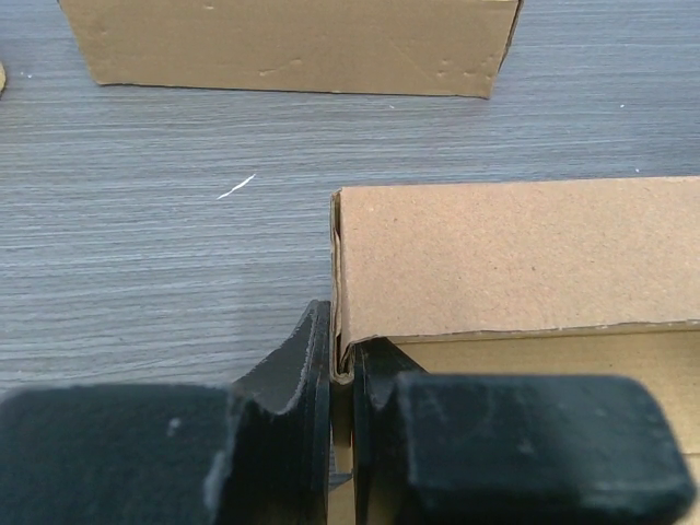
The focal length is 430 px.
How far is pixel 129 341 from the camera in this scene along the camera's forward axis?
0.19 metres

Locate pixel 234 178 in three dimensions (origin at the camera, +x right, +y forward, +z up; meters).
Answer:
(-0.065, 0.241, 0.048)

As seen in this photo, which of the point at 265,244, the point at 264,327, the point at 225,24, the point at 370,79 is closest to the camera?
the point at 264,327

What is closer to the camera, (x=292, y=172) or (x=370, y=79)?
(x=292, y=172)

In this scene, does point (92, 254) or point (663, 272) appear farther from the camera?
point (92, 254)

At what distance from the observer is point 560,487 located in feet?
0.10

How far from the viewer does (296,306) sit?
202 mm

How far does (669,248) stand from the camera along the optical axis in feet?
0.33

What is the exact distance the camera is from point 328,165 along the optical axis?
9.76 inches

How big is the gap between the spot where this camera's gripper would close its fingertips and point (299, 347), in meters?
0.04

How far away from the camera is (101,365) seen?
0.609 feet

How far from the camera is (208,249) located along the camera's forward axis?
21.7cm

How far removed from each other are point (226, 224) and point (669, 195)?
187 millimetres

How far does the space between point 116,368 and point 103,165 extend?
123 millimetres

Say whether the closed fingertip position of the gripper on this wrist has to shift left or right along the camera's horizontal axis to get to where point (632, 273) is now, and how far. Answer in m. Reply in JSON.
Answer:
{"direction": "right", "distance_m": 0.067}

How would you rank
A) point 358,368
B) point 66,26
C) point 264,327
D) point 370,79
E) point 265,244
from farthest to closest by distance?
point 66,26, point 370,79, point 265,244, point 264,327, point 358,368

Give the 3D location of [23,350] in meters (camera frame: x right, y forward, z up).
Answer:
(-0.145, 0.188, -0.038)

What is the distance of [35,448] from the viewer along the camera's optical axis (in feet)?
0.10

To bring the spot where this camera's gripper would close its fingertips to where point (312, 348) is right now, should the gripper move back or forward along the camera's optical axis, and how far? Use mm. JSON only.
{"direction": "back", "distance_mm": 45}

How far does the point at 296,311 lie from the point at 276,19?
16.5cm

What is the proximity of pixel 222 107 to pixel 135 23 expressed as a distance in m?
0.06

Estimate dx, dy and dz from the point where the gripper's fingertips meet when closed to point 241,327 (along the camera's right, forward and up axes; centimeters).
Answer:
(-4.7, 4.7, -1.1)

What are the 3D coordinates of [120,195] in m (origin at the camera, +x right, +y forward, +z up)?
(-0.126, 0.233, 0.038)

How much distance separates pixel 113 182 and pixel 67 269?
0.06m

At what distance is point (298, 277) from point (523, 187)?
123 mm

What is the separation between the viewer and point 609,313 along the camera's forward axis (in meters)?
0.09
